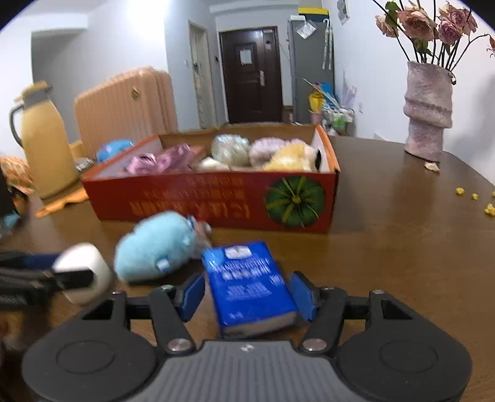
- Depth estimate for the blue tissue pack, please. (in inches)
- about 5.7 inches
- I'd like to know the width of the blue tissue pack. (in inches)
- about 1.9 inches
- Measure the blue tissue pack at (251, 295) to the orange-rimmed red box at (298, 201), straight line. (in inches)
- about 4.1 inches
